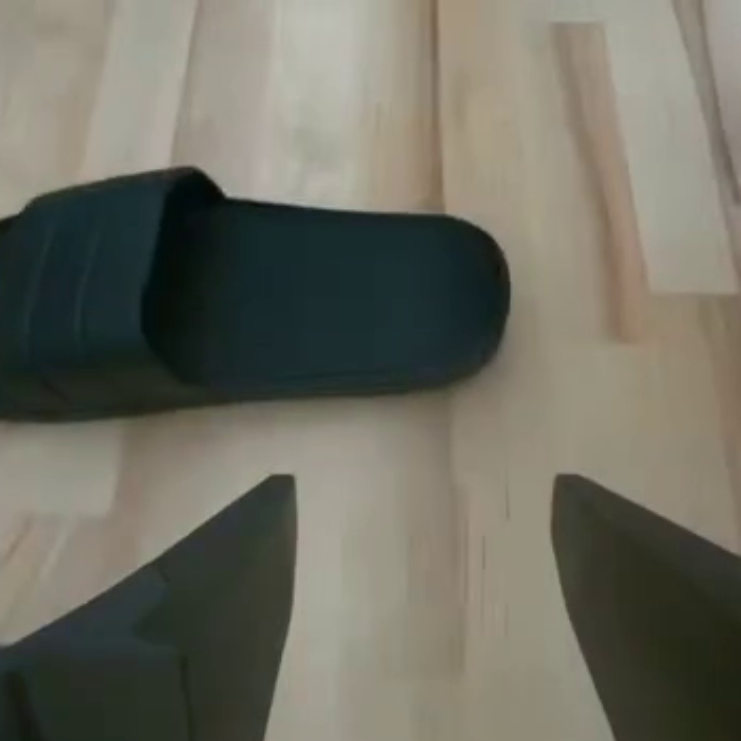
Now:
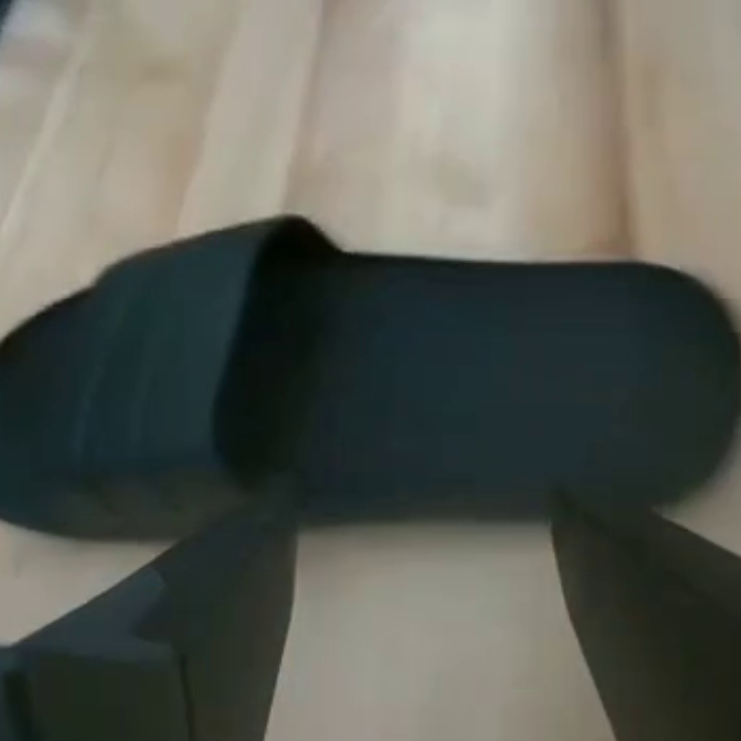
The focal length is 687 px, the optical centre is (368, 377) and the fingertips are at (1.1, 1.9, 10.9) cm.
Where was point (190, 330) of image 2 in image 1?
[118, 251]
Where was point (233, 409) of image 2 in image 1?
[153, 313]
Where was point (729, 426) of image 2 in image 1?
[498, 333]
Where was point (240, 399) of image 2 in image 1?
[156, 305]
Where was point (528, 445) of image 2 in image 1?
[365, 343]
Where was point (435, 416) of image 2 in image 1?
[300, 321]
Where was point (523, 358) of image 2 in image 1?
[363, 281]
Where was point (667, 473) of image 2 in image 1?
[454, 361]
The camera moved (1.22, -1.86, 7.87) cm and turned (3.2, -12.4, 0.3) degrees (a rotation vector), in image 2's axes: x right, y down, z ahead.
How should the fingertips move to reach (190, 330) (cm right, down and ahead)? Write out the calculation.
In image 1: (118, 251)
Lens distortion: small
Corrected for the turn = (118, 251) rotated by (-3.2, 12.4, -0.3) degrees = (277, 297)
Parallax in x = 277 - 190 = 87 px
Pixels from centre = 277 - 368 = -91 px
Depth = (focal length * move right - pixels from centre * move ahead) / parallax = (687 * 1.22 - (-91) * 7.87) / 87 = (838.14 - (-716.17)) / 87 = 1554.31 / 87 = 17.9 cm
Right of the camera = (x - centre x) * depth / focal length = (190 - 368) * 17.9 / 687 = -4.6 cm
Down from the camera = (y - centre y) * depth / focal length = (330 - 377) * 17.9 / 687 = -1.2 cm
Offset = (right, down, depth) - fingertips = (-4.6, -1.2, 17.9) - (1.1, 1.9, 10.9) = (-5.7, -3.1, 7.0) cm
Between the fingers? no
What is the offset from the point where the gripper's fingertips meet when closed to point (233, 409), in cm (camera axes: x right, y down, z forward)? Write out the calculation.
In image 1: (153, 313)
Lens distortion: small
Corrected for the turn = (153, 313) rotated by (-3.2, 12.4, -0.3) degrees = (308, 354)
Parallax in x = 308 - 233 = 75 px
Pixels from centre = 308 - 368 = -60 px
Depth = (focal length * move right - pixels from centre * move ahead) / parallax = (687 * 1.22 - (-60) * 7.87) / 75 = (838.14 - (-472.2)) / 75 = 1310.34 / 75 = 17.5 cm
Right of the camera = (x - centre x) * depth / focal length = (233 - 368) * 17.5 / 687 = -3.4 cm
Down from the camera = (y - centre y) * depth / focal length = (409 - 377) * 17.5 / 687 = 0.8 cm
Offset = (right, down, depth) - fingertips = (-3.4, 0.8, 17.5) - (1.1, 1.9, 10.9) = (-4.5, -1.1, 6.6) cm
Between the fingers? no
